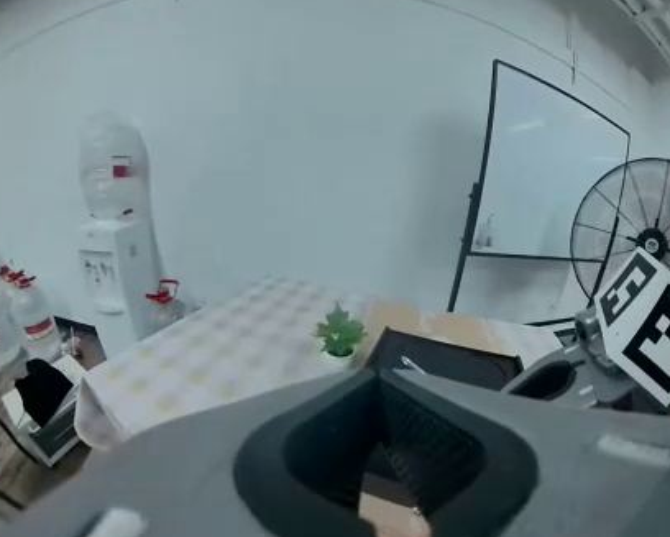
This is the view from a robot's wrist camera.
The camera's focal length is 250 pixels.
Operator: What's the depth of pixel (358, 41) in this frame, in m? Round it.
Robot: 0.88 meters
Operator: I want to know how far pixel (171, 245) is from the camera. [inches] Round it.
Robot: 47 inches
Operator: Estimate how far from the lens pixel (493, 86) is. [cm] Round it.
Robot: 70 centimeters
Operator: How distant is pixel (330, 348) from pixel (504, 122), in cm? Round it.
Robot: 106 centimeters
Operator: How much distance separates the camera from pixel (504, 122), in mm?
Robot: 755 millimeters
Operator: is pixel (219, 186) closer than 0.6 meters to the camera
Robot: no
